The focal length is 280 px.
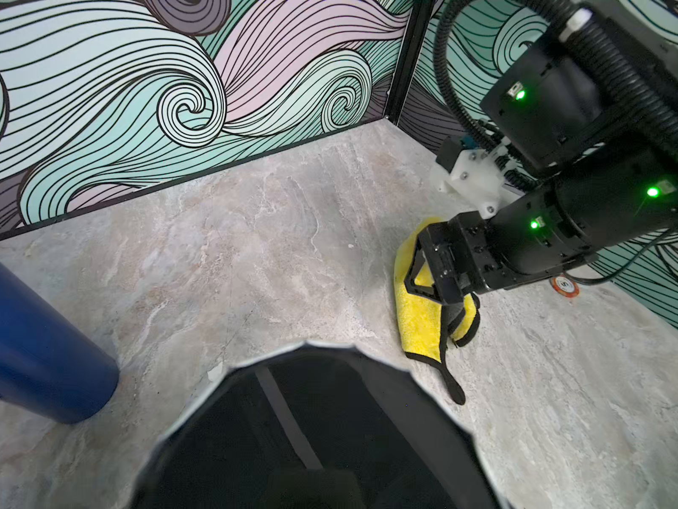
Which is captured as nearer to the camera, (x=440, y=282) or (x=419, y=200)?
(x=440, y=282)

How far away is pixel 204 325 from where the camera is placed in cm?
33.3

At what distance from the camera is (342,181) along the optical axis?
1.771 feet

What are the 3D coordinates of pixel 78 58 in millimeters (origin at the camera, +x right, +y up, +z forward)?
(-326, 230, 333)

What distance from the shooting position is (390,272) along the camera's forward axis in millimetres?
427

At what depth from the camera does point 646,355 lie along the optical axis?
16.31 inches

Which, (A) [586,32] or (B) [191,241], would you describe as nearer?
(A) [586,32]

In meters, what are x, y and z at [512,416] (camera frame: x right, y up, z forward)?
(0.193, -0.170, 0.333)

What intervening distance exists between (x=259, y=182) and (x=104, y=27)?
26.6cm

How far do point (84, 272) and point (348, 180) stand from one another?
43.1 centimetres

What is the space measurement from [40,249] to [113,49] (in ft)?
0.88

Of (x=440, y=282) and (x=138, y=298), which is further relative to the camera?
(x=138, y=298)

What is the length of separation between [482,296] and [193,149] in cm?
52.6

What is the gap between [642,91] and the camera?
14.7cm

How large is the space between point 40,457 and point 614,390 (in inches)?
24.70

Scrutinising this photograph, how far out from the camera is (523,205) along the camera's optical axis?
0.23 m

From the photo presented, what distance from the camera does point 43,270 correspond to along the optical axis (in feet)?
1.11

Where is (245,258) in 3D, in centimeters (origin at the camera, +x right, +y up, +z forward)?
(-13.7, -0.7, 40.2)

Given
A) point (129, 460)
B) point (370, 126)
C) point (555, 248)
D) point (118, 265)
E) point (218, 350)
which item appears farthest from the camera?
point (370, 126)

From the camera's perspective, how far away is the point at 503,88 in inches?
7.17

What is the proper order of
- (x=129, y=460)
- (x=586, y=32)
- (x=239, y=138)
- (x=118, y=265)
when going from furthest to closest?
(x=239, y=138)
(x=118, y=265)
(x=129, y=460)
(x=586, y=32)

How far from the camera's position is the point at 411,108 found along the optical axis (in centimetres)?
70.1

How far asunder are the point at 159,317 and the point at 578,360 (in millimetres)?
534
